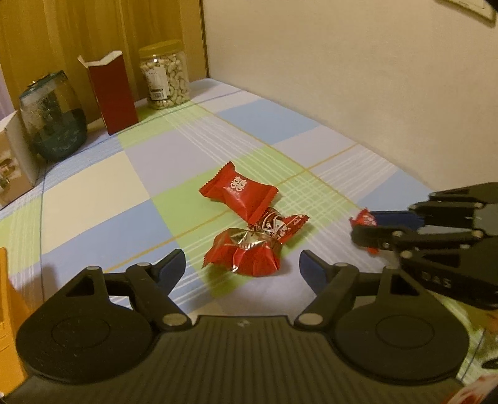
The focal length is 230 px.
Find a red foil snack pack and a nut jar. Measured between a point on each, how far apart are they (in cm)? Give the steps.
Red foil snack pack: at (248, 197), depth ≈ 22.5 cm
Nut jar: at (163, 62), depth ≈ 37.7 cm
Difference across the image ≈ 30.4 cm
Depth difference = 37.7 − 22.5 = 15.2 cm
Straight-line distance = √(difference across the image² + depth difference²) = √(30.4² + 15.2²) = 34.0 cm
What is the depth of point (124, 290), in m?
0.084
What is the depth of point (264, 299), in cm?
17.1
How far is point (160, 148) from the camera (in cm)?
33.7
